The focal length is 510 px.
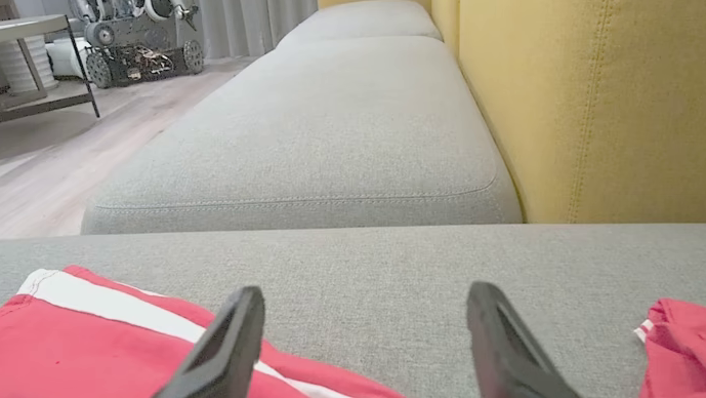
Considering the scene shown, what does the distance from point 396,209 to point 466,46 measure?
78.1 centimetres

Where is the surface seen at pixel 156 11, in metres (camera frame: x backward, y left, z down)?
(-3.261, 1.211, -1.143)

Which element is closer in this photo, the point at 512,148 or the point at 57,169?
the point at 512,148

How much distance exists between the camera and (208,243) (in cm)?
42.3

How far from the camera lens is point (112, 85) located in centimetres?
316.3

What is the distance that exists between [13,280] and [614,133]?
531 millimetres

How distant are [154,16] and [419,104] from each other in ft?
9.666

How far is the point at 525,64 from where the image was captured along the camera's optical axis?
2.098ft

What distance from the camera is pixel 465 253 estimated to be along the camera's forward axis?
370 mm

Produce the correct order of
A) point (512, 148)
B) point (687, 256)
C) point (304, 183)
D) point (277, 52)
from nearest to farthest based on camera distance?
point (687, 256)
point (304, 183)
point (512, 148)
point (277, 52)

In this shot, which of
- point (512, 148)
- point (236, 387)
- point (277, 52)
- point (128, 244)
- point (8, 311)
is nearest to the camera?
point (236, 387)

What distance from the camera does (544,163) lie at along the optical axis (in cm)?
56.2

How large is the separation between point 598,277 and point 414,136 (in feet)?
1.265

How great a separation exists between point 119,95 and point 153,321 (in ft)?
9.814

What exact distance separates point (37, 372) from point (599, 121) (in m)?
0.483

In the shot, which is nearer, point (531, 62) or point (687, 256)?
point (687, 256)

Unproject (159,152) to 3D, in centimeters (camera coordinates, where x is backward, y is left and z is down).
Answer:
(-71.1, 26.7, -6.3)

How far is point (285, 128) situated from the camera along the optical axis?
72.4cm

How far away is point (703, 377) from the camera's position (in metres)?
0.202

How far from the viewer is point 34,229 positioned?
137.9cm

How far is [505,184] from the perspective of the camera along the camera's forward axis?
614mm

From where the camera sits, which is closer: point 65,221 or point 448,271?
point 448,271

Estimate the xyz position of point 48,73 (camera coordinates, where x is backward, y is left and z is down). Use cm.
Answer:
(-322.6, 188.4, -77.2)
